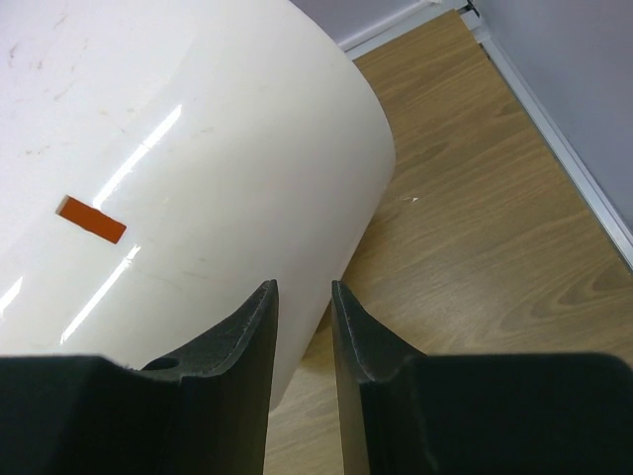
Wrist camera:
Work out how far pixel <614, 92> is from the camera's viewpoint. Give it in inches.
11.7 inches

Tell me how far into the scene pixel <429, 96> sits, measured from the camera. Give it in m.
0.372 meters

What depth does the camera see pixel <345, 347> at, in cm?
8.7 centimeters

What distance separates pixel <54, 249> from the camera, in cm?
13.4 centimeters

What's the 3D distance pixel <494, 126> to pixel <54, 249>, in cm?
34.8 centimeters

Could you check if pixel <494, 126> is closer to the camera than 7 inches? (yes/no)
no

